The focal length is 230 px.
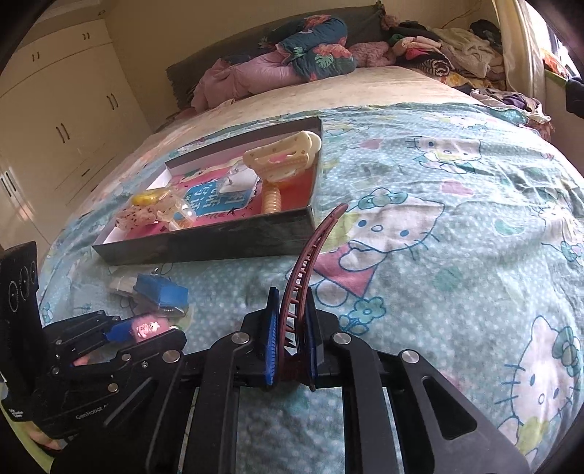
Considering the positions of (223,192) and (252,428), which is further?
(223,192)

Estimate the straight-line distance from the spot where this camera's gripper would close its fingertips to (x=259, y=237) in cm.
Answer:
5.1

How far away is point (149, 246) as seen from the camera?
7.33 inches

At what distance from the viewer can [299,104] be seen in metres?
0.540

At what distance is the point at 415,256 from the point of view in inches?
5.05

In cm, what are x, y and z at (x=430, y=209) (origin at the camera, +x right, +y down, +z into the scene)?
(10.9, -2.3, 14.8)

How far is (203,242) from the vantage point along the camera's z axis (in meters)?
0.169

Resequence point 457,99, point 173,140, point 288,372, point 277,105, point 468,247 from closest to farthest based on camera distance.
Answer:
point 288,372 → point 468,247 → point 457,99 → point 277,105 → point 173,140

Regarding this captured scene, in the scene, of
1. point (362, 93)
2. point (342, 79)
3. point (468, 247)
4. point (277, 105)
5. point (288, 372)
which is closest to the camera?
point (288, 372)

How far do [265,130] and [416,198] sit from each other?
9.86 inches

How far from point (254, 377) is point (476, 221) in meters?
0.174

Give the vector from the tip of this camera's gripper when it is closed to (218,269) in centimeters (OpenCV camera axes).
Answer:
(-5.9, -1.2, 4.6)

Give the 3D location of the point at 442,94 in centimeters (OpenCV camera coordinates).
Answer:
(43.1, -40.9, 42.0)

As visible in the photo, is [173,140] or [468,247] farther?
[173,140]

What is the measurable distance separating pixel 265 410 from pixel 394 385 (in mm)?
78

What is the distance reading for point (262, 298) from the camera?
14.9 centimetres

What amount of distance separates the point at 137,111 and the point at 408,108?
122.66 inches

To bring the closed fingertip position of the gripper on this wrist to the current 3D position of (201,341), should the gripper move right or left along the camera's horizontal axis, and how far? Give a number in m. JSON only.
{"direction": "left", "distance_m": 0.064}

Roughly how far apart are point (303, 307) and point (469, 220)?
0.139 metres

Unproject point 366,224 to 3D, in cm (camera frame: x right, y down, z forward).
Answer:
(5.8, -1.1, 16.2)

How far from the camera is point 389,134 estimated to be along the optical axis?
10.58 inches

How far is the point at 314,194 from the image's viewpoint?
0.149 metres

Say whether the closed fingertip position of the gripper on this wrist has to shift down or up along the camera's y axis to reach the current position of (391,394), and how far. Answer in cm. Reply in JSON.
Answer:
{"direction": "down", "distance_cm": 1.9}

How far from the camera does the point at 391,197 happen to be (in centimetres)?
17.2

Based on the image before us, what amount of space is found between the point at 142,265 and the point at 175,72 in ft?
8.099

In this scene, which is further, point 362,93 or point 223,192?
point 362,93

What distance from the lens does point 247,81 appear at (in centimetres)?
101.6
